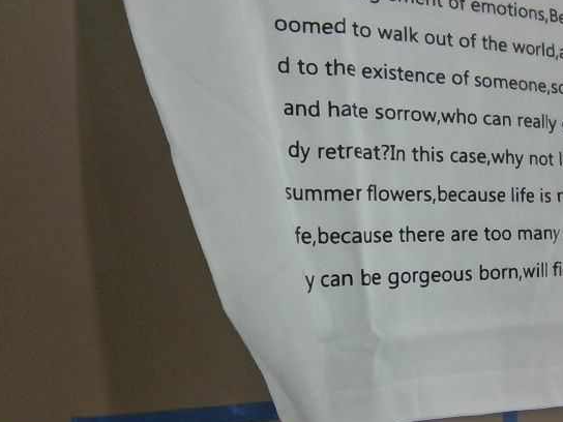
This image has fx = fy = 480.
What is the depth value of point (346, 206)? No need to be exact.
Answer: Point (346, 206) sits about 25 cm away.
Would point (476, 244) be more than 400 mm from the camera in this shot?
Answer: no
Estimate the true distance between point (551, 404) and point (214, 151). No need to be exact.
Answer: Straight line: 24 cm.
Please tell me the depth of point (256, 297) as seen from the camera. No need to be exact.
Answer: Estimated at 18 cm.
